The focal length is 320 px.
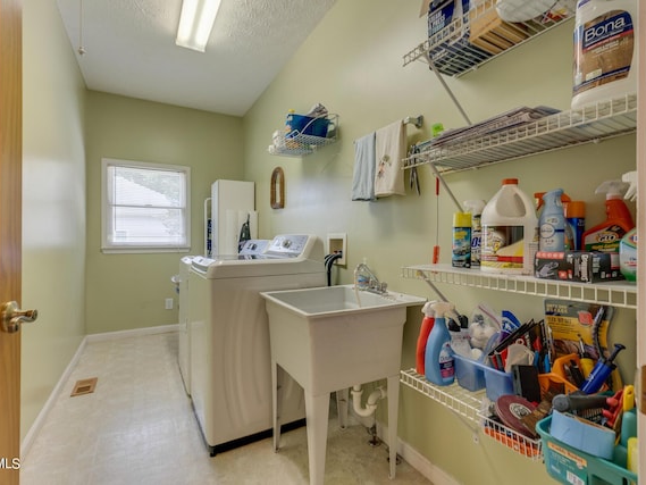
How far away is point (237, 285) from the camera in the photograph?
1743 millimetres

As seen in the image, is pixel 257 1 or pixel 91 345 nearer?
pixel 257 1

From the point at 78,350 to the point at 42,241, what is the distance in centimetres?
163

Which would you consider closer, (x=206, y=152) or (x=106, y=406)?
(x=106, y=406)

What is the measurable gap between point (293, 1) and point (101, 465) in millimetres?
3048

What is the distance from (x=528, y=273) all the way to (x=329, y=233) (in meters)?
1.53

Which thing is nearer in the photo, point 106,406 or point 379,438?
point 379,438

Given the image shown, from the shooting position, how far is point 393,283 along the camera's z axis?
5.75ft

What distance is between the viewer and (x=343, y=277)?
7.17 feet

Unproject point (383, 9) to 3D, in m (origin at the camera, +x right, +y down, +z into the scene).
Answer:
(0.34, -1.30, 1.80)

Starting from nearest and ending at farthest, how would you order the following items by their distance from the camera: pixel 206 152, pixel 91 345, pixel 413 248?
1. pixel 413 248
2. pixel 91 345
3. pixel 206 152

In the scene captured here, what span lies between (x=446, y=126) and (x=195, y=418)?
2.24 meters

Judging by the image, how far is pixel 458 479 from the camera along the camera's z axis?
142 cm

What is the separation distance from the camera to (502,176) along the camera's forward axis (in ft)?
4.00

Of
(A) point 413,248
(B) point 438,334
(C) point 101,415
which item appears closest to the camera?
(B) point 438,334

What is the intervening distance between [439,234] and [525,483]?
97 cm

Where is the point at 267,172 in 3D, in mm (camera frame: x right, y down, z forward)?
(-610, -773, 3551)

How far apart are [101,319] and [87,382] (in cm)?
125

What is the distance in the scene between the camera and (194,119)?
4.13 metres

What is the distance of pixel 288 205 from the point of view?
299 centimetres

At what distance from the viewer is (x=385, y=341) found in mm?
1497

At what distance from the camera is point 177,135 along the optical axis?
13.2 ft

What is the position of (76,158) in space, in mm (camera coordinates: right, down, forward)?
(-2342, -798, 3081)
